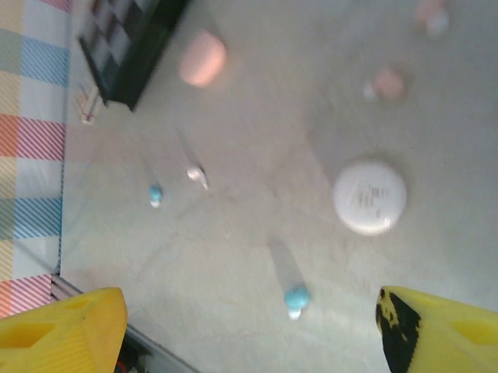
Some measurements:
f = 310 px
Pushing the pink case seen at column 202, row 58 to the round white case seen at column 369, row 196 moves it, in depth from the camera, closer
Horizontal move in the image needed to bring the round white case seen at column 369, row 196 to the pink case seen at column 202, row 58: left.
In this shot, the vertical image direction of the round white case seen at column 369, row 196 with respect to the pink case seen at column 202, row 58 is down.
